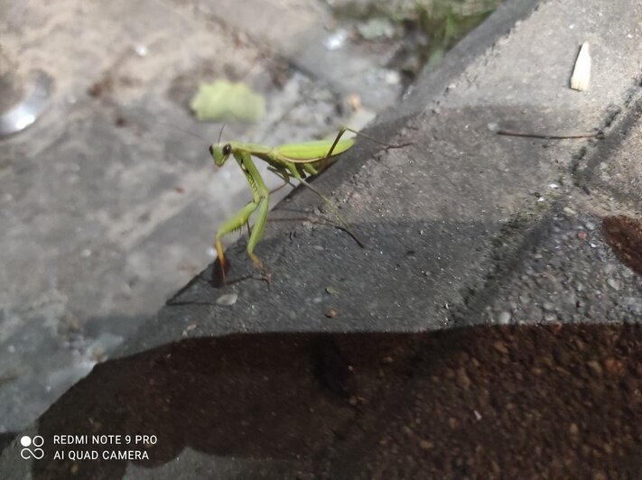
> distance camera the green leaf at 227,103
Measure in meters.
approximately 0.341 meters
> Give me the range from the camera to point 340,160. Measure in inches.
approximately 8.9 inches
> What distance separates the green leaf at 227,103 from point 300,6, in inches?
approximately 2.9 inches
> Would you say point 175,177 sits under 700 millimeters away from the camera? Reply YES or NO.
YES
